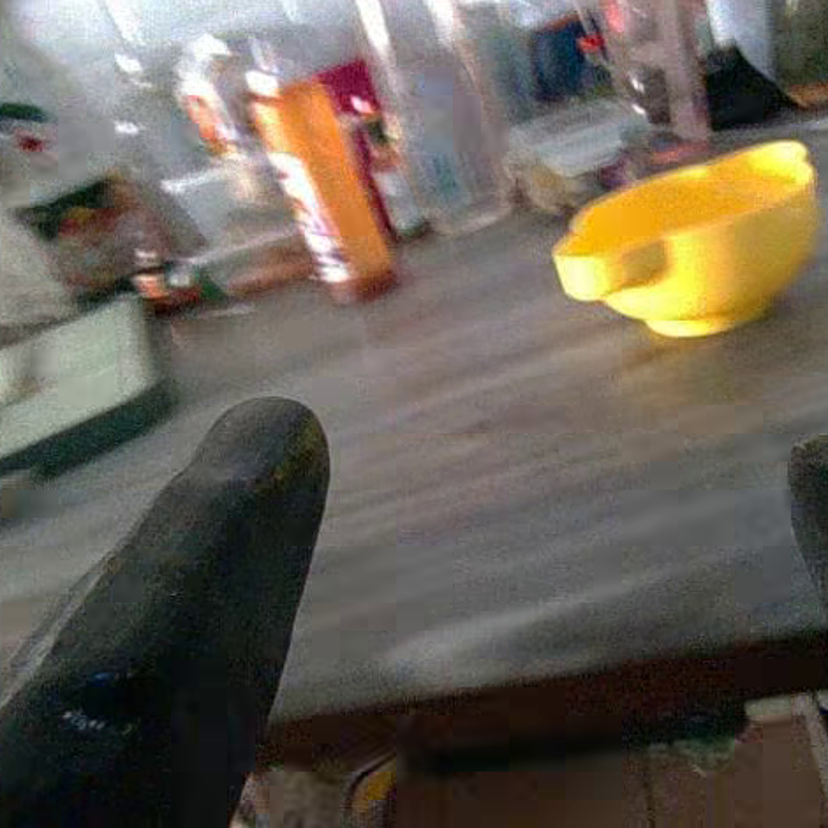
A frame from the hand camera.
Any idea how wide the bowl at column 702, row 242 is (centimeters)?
Roughly 10.2 cm.
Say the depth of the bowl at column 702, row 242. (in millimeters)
It's 260 mm away.
